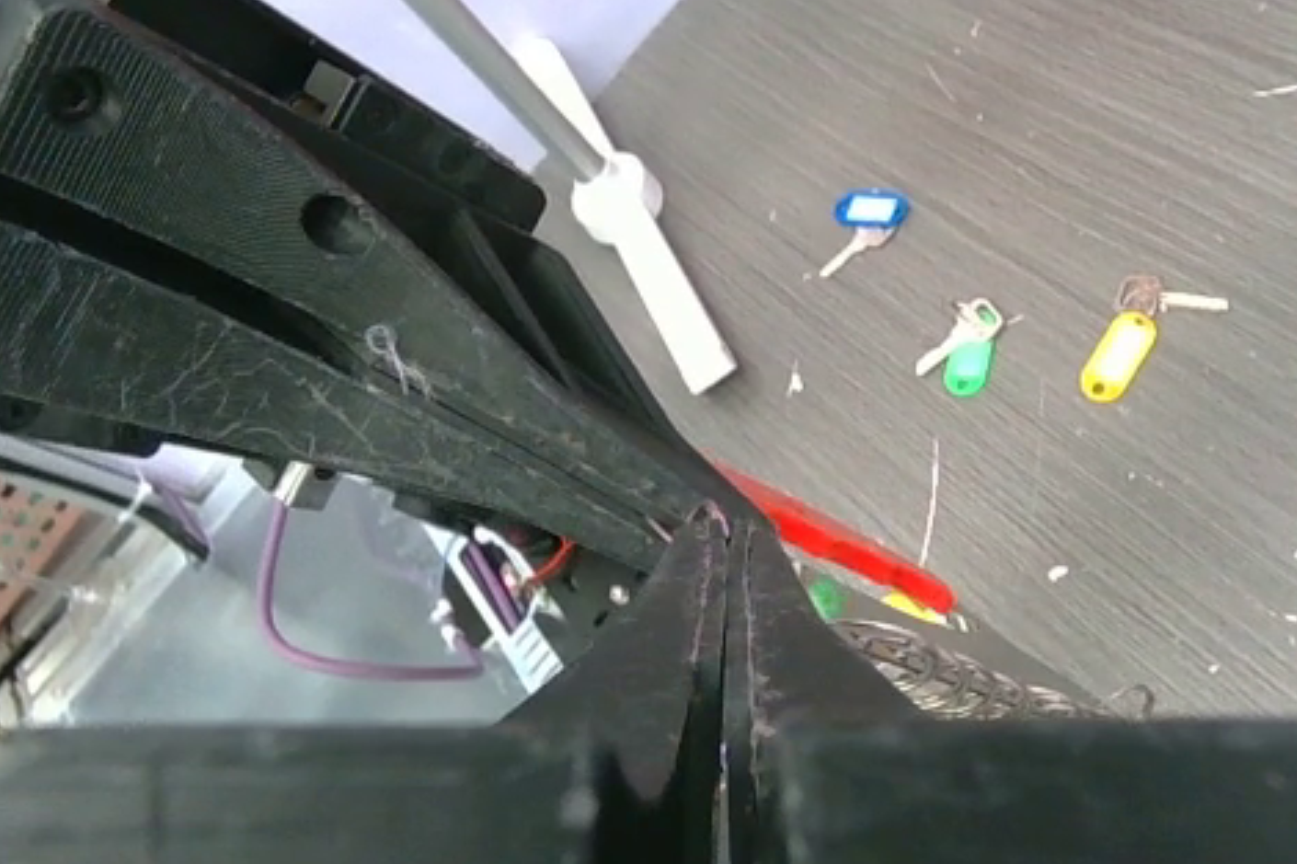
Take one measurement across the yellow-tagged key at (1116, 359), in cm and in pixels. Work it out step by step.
Actual size ≈ 4.8 cm
Edges: (1092, 400), (1143, 314)
Size in the image = √((1143 - 1092)² + (400 - 314)²) = 100 px
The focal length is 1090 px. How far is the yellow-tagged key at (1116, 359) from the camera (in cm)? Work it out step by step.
Distance from the camera = focal length × actual size / size in the image = 1090 × 4.8 / 100 = 52.3 cm
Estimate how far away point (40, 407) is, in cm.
15.1
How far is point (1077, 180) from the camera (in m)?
0.580
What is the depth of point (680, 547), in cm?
13.2
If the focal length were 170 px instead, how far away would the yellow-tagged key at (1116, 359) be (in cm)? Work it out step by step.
Distance from the camera = focal length × actual size / size in the image = 170 × 4.8 / 100 = 8.2 cm
